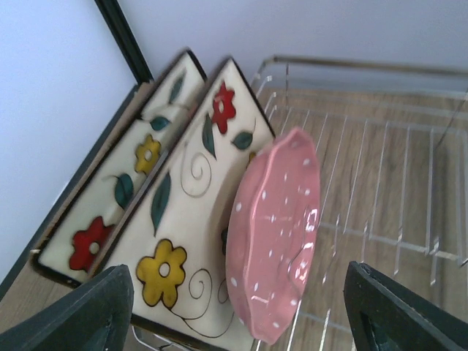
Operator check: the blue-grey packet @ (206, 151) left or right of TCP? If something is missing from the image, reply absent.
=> absent
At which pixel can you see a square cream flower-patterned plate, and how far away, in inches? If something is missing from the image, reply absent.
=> (186, 219), 9 inches
